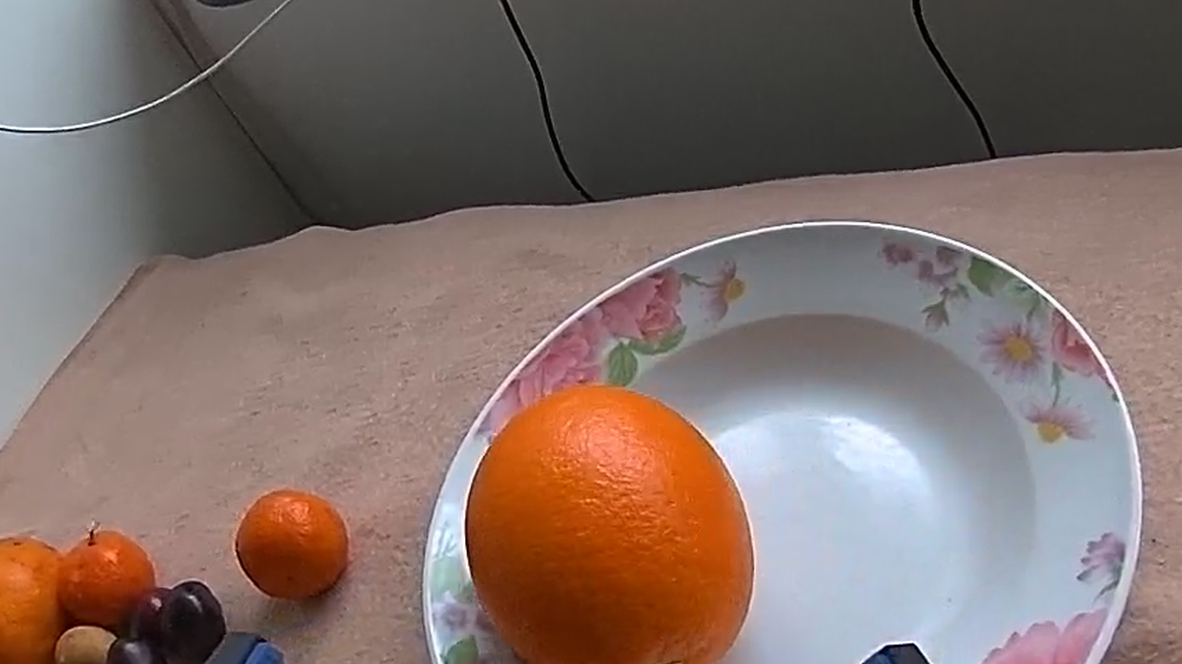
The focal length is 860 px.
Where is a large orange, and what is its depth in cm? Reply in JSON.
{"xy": [609, 532], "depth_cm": 16.4}
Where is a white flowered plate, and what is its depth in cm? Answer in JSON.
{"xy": [924, 439], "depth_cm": 21.0}
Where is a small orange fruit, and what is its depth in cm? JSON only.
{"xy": [292, 539], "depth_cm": 25.9}
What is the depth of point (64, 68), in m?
0.462
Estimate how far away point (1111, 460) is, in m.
0.159
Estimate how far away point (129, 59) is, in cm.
50.7
